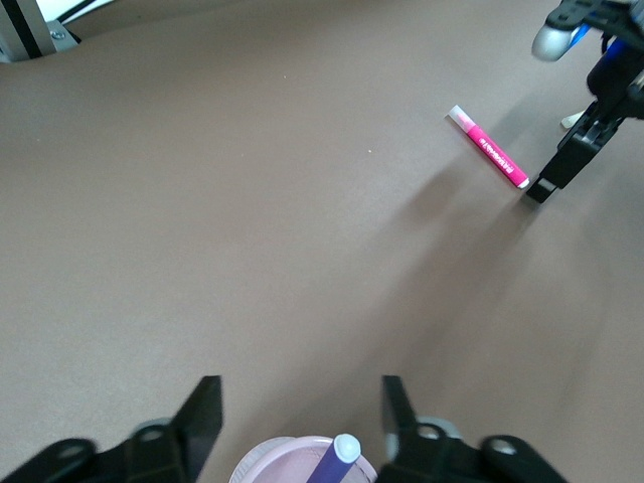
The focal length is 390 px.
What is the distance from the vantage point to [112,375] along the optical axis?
0.940 feet

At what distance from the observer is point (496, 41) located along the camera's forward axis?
60.9cm

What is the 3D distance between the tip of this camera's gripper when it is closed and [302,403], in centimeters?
16.4

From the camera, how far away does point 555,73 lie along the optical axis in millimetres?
617

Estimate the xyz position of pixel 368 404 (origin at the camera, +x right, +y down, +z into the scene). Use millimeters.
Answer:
(37, 133, 327)

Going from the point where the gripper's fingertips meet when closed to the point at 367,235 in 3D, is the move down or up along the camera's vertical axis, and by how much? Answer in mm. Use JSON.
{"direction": "up", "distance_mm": 72}

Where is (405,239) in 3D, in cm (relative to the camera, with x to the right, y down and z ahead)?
(8.3, -0.6, 40.6)

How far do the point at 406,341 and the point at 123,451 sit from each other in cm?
28.3

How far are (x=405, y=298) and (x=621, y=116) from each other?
0.256m

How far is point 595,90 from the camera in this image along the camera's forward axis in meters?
0.351

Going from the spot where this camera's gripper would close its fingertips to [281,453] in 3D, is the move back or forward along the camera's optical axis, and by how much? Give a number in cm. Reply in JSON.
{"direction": "forward", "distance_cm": 6.7}

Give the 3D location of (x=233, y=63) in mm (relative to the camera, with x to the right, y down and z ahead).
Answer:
(-103, -206, 439)

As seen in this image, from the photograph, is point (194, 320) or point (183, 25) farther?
point (183, 25)

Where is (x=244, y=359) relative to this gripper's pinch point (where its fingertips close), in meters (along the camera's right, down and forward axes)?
(-0.055, 0.030, 0.151)

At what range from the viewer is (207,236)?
347mm

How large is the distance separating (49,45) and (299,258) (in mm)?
326

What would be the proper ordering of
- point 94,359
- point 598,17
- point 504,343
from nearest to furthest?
point 94,359
point 598,17
point 504,343

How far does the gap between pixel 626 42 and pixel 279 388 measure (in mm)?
395

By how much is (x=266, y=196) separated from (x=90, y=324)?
0.183m

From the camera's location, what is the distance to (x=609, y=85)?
0.337 m

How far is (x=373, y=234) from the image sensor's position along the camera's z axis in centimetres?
39.7

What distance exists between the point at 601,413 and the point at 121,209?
496mm

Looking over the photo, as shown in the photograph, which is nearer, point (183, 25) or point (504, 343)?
point (504, 343)

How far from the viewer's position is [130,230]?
1.087 feet

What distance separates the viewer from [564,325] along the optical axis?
417mm

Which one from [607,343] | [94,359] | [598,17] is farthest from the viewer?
[607,343]

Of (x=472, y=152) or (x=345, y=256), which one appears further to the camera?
(x=472, y=152)
